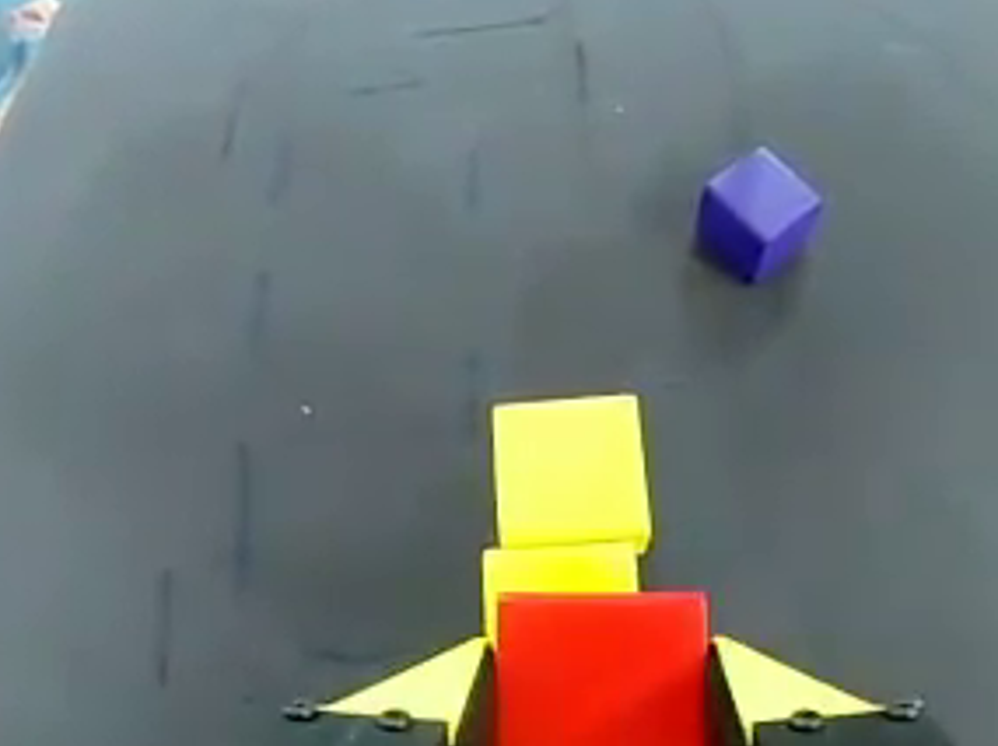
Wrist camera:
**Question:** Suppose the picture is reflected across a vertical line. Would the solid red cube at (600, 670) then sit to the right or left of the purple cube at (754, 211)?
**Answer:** right

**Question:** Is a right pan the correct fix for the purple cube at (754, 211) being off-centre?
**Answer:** yes

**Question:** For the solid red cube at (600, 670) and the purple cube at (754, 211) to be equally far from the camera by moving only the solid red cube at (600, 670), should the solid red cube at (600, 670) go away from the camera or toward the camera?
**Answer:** away from the camera

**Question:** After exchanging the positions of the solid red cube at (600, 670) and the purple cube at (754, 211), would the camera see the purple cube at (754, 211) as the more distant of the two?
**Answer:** no

